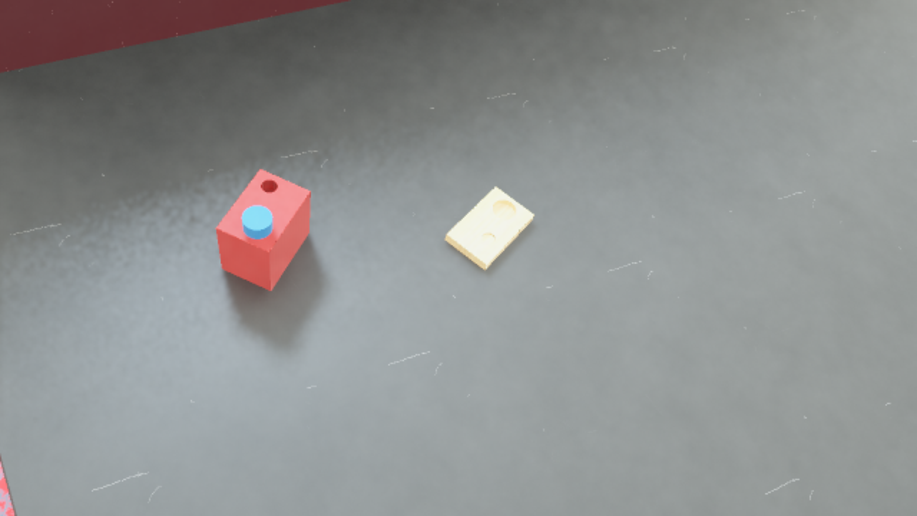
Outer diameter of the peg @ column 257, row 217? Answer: roughly 3 cm
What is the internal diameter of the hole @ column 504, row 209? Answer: roughly 3 cm
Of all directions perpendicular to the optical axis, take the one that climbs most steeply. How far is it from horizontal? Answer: roughly 34°
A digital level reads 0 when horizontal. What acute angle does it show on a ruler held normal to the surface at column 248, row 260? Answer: roughly 0°
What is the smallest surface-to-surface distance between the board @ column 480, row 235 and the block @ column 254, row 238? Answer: roughly 14 cm
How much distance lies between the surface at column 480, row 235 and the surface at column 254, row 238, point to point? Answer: roughly 24 cm
